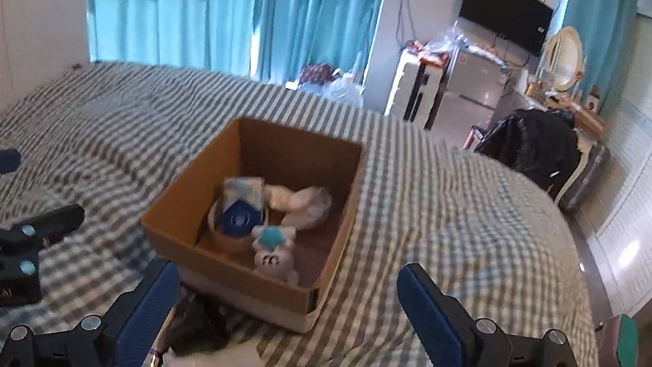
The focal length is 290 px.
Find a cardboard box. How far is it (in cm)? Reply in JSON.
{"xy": [293, 158], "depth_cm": 42.1}
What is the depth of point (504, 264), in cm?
31.0
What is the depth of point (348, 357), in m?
0.257
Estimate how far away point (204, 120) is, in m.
0.581
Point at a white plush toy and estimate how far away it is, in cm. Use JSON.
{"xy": [272, 245], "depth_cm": 32.2}
